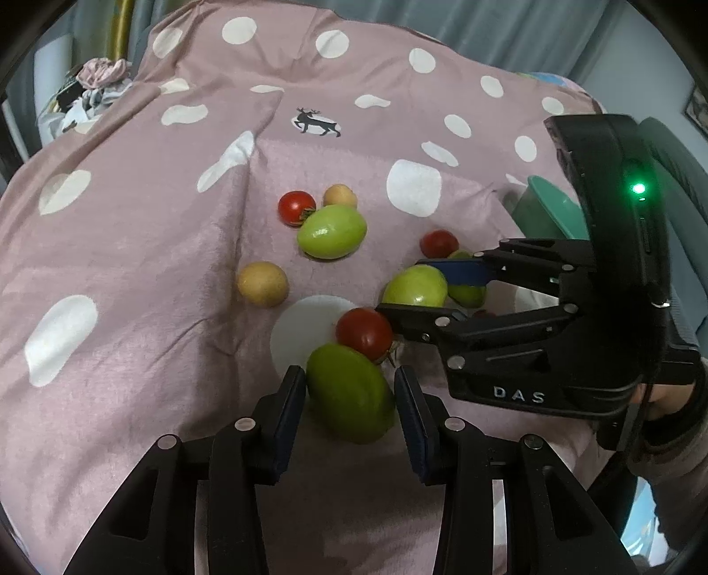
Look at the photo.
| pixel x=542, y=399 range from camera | 7.4cm |
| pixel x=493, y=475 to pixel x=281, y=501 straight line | 8.8cm |
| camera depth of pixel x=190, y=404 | 8.7cm |
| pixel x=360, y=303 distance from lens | 17.7cm |
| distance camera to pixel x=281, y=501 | 9.4cm |
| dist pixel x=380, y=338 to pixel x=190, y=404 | 9.6cm |
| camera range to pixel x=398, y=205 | 25.1cm |
